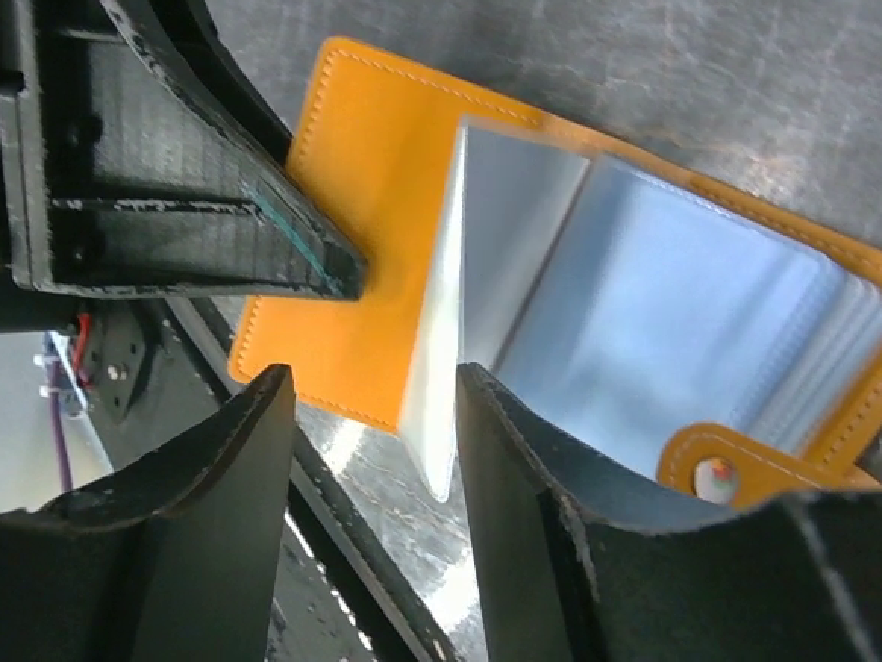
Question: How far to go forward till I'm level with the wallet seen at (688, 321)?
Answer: 0.7 cm

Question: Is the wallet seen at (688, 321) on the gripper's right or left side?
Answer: Right

